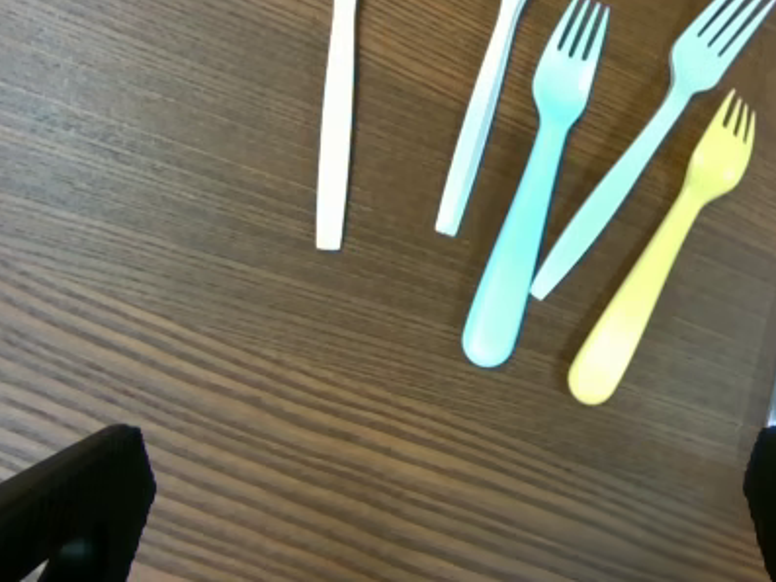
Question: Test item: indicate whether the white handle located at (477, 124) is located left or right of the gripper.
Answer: right

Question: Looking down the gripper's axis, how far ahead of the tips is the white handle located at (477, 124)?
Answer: 184 millimetres

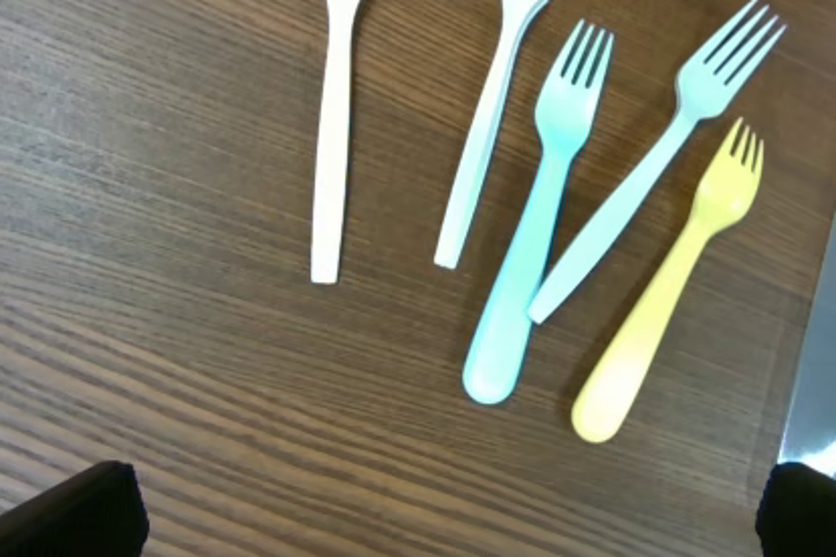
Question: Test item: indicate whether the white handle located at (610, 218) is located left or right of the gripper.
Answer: right

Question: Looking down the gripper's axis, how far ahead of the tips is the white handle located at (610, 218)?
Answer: 182 millimetres

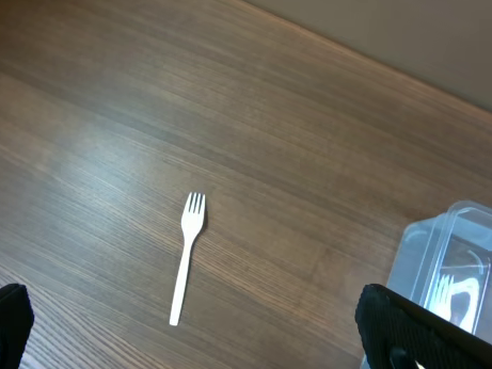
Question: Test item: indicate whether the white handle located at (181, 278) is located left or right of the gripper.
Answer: left

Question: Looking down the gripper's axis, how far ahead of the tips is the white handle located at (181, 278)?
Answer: 265 millimetres

